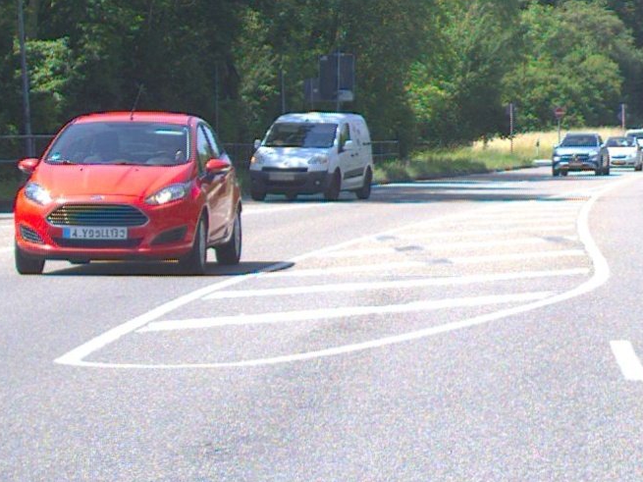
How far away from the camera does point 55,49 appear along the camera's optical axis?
7099 centimetres

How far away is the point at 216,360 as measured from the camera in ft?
63.0

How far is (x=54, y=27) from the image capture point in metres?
75.9

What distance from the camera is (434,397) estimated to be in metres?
17.0

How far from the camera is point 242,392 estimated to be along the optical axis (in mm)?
17226

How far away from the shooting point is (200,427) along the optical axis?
15453 millimetres

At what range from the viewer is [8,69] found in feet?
222

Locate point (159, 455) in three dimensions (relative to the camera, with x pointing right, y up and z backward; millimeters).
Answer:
(-678, -891, -14142)

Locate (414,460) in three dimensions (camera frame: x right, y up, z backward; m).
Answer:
(0.39, -0.91, -14.03)

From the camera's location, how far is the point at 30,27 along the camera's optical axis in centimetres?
7103

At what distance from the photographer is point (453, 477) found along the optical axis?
1347 cm

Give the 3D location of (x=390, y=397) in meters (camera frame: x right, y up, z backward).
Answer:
(0.35, -0.78, -17.05)
